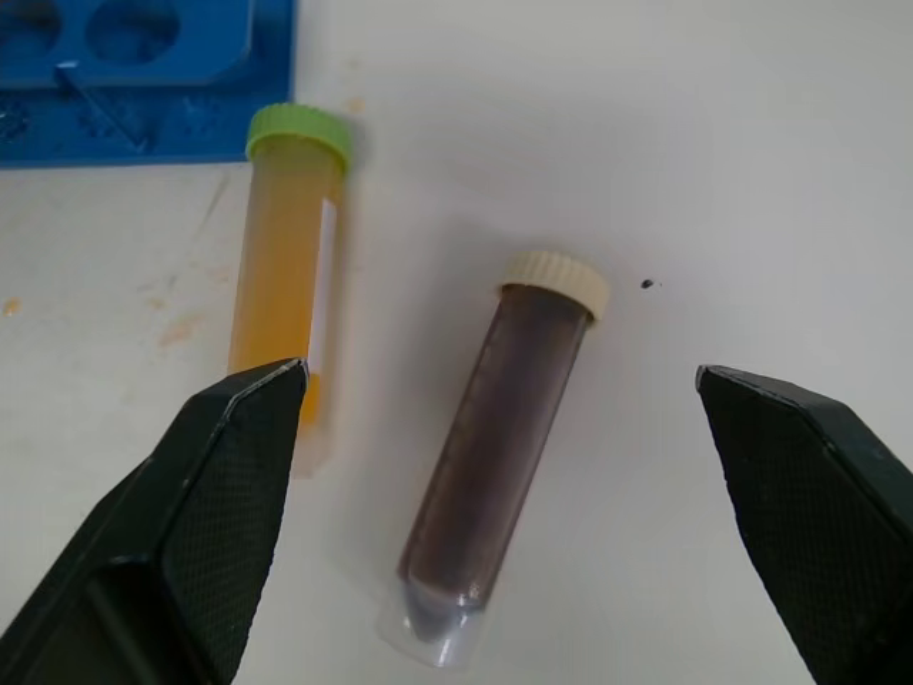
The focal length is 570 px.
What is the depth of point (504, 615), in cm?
17.4
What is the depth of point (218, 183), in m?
0.216
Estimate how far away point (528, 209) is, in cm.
21.2
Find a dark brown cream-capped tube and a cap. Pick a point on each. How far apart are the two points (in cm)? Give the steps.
Dark brown cream-capped tube: at (552, 296), depth ~ 17.6 cm
Cap: at (305, 122), depth ~ 18.8 cm
Difference in the image plane ~ 10.0 cm
Depth difference = 18.8 - 17.6 = 1.2 cm
Straight-line distance = sqrt(difference in the image plane**2 + depth difference**2) = sqrt(10.0**2 + 1.2**2) = 10.1 cm
